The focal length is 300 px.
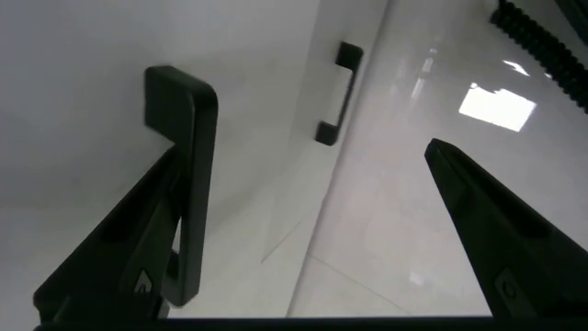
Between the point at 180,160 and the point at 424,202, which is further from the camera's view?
the point at 424,202

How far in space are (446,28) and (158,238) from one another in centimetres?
41.7

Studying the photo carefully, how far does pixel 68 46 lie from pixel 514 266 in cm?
13.2

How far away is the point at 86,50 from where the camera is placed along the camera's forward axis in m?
0.083

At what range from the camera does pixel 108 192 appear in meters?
0.109

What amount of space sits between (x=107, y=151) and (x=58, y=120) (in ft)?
0.064

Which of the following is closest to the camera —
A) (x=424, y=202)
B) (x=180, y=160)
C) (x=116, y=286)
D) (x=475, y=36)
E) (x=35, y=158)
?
(x=116, y=286)

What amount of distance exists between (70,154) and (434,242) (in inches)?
19.74

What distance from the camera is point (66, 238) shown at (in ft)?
0.334

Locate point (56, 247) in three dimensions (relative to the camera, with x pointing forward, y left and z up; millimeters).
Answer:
(100, 80, -26)

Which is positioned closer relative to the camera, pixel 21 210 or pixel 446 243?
pixel 21 210

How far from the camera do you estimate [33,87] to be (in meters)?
0.077

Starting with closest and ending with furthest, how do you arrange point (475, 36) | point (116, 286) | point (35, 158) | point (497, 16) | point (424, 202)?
point (116, 286)
point (35, 158)
point (497, 16)
point (475, 36)
point (424, 202)

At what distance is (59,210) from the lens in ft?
0.314

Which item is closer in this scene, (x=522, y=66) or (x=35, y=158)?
(x=35, y=158)

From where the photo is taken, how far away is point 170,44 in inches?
4.22

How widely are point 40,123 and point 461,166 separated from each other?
131 mm

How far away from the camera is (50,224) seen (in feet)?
0.313

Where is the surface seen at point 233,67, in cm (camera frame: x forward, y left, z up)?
(14.6, 3.0, 5.0)

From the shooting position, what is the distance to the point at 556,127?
35.7 centimetres

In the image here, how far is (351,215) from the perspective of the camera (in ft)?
1.745

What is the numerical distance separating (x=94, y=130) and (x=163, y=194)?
0.105ft

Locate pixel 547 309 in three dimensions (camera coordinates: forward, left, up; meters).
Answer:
(0.069, -0.058, -0.032)
